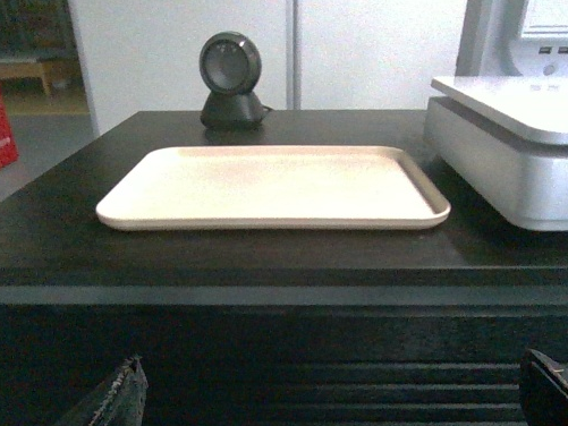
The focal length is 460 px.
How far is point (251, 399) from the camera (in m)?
0.37
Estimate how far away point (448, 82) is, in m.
0.50
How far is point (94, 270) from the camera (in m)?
0.33
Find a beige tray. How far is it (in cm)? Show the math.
Location: (191, 187)
Edges: (113, 188), (434, 187)
Apparent size = sqrt((434 - 113)**2 + (188 - 187)**2) = 321 px
Physical size ~ 30.8 cm
Depth = focal length * physical size / apparent size = 460 * 30.8 / 321 = 44.1 cm
